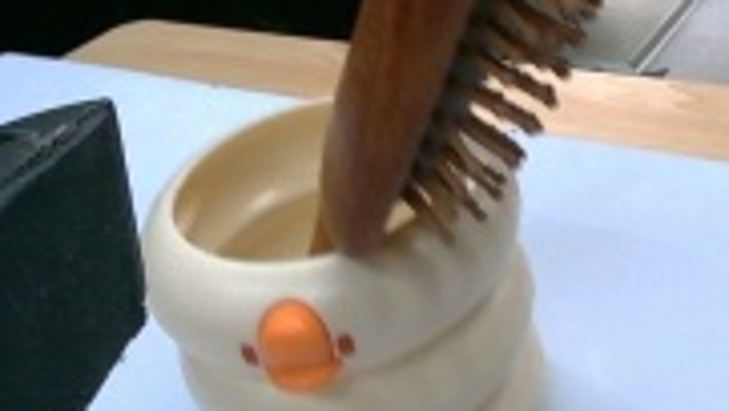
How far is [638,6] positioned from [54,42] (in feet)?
4.495

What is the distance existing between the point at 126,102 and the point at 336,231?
36.6 centimetres

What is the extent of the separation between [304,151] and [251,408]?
79 mm

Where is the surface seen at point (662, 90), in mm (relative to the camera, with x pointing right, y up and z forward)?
(162, 62, 456)

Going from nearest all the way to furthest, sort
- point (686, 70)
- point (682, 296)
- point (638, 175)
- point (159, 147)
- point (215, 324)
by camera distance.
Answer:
point (215, 324), point (682, 296), point (638, 175), point (159, 147), point (686, 70)

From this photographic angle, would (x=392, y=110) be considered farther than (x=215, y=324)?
No

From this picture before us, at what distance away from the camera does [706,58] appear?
1.824m

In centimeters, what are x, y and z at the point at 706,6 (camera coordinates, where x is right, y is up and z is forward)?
(84.7, 49.3, 204.4)

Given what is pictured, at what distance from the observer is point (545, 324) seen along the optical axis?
313 mm

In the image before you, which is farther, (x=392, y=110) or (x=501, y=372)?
(x=501, y=372)

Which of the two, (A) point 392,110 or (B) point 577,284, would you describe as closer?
(A) point 392,110

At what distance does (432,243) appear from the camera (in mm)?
210

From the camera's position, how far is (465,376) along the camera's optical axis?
23.2cm

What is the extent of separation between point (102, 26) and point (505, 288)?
1.371 metres

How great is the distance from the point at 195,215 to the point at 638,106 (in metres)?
0.277

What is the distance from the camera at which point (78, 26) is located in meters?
1.457

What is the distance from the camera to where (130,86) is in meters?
0.554

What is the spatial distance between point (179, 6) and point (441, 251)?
142.2 centimetres

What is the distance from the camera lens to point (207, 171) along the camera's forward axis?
0.850 ft

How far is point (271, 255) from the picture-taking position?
0.271 meters

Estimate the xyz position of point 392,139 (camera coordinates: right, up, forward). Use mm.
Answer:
(6, 13, 171)

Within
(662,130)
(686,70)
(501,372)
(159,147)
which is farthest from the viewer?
(686,70)

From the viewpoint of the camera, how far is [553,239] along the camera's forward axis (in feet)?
1.145
